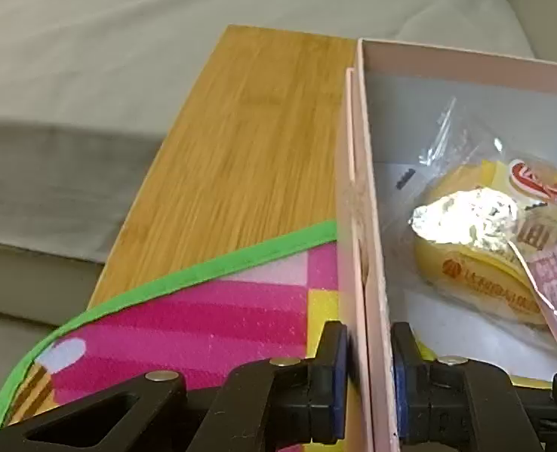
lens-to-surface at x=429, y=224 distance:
20cm.
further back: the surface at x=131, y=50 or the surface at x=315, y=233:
The surface at x=131, y=50.
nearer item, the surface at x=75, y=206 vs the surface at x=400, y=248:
The surface at x=400, y=248.
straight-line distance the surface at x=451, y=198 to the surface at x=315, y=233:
6cm.
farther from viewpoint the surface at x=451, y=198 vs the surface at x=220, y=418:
The surface at x=451, y=198.
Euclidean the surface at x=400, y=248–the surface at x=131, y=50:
38cm.
